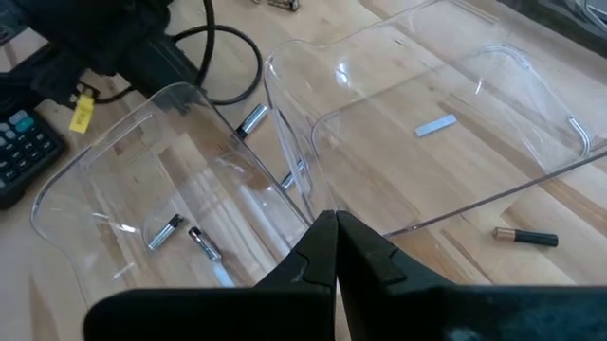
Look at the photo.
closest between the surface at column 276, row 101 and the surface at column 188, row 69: the surface at column 188, row 69
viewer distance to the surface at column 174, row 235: 12.9 inches
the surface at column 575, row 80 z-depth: 11.5 inches
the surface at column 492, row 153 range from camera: 11.2 inches
